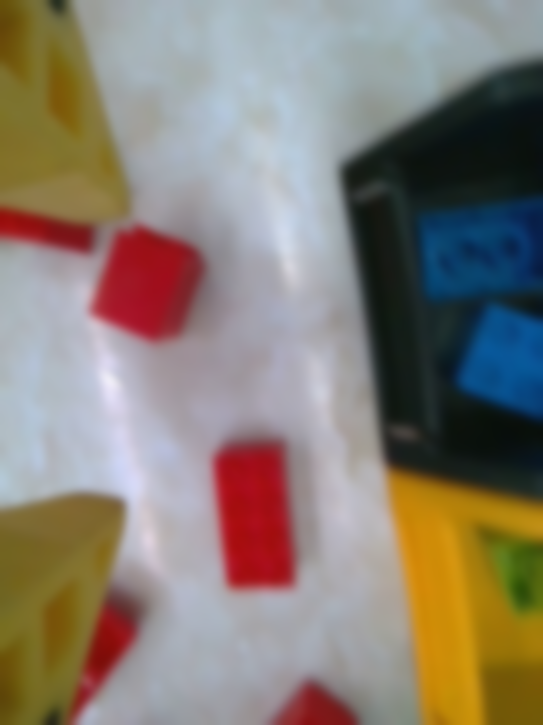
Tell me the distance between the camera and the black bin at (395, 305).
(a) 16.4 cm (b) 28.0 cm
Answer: a
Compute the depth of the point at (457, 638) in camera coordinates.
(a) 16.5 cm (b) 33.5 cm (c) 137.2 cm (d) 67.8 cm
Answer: a
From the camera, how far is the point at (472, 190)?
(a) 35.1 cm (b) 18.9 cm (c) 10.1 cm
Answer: b
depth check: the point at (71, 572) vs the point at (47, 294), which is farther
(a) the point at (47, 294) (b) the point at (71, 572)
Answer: a
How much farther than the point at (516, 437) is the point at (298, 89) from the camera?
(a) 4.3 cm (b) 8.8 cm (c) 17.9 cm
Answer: a
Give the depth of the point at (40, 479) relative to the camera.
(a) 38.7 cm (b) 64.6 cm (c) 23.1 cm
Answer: c
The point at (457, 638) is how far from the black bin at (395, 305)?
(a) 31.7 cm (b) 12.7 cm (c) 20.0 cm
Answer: b
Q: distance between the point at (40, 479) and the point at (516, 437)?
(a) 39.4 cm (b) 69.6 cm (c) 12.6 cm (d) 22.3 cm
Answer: d
